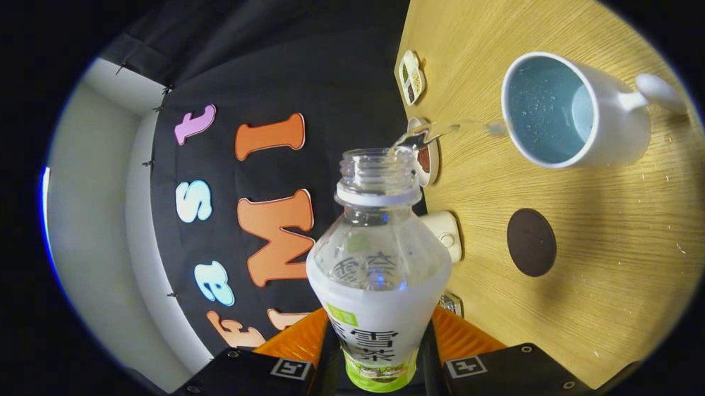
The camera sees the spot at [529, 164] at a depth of 23 centimetres.
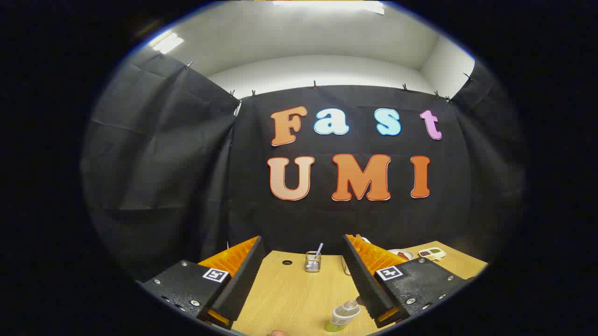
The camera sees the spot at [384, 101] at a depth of 97 centimetres.
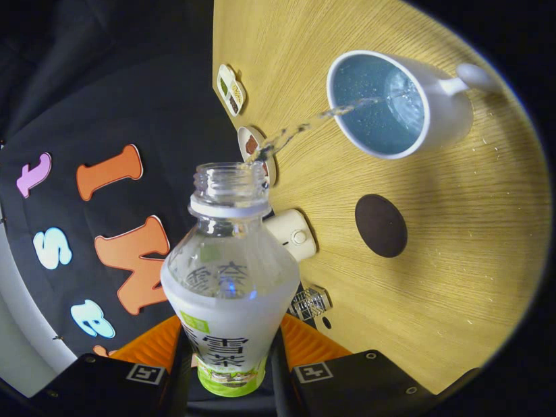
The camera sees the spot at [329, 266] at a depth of 51 centimetres.
